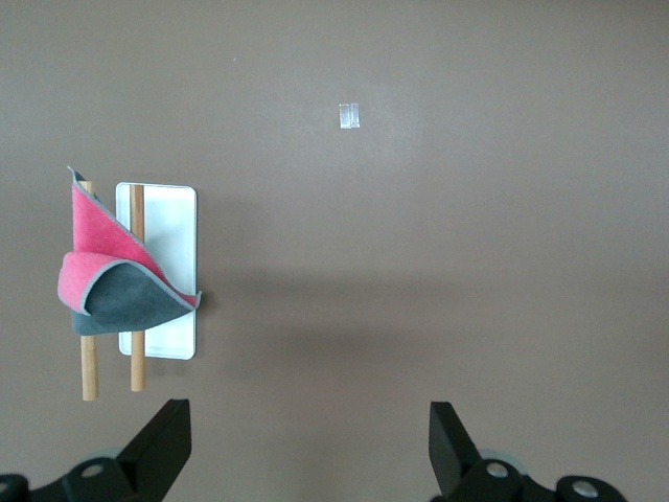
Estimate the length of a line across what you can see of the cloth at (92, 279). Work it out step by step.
Physical span ≈ 9.7 cm
Edge pixels: (67, 306), (134, 237)
Span in pixels = √((134 - 67)² + (306 - 237)²) = 96 px
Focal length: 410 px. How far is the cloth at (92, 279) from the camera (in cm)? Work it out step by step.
Distance = focal length · physical span / span in pixels = 410 · 9.7 / 96 = 41.4 cm
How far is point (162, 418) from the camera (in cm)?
13.2
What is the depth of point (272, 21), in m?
0.507
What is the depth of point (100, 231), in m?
0.421
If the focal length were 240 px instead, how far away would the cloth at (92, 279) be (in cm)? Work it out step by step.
Distance = focal length · physical span / span in pixels = 240 · 9.7 / 96 = 24.2 cm
